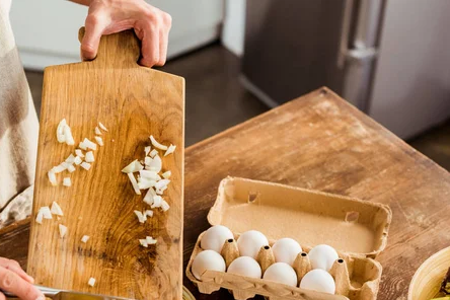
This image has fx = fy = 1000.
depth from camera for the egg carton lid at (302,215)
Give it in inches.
54.0 inches
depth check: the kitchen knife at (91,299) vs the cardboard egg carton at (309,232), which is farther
The cardboard egg carton
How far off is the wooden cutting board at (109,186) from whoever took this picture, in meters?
1.247 meters
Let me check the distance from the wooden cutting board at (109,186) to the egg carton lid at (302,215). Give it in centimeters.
28.6 centimeters
